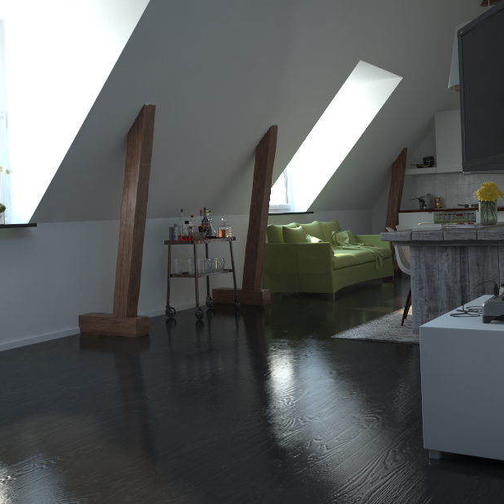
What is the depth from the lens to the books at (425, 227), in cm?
559.2
